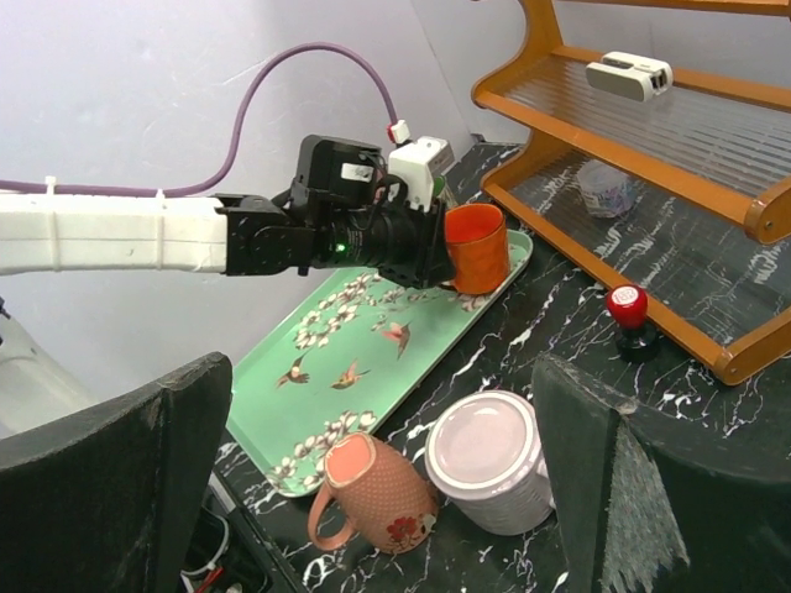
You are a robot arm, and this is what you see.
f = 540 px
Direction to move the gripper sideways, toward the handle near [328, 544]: left.
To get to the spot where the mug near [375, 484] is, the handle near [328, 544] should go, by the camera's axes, 0.047 m right, 0.072 m up and 0.047 m back.
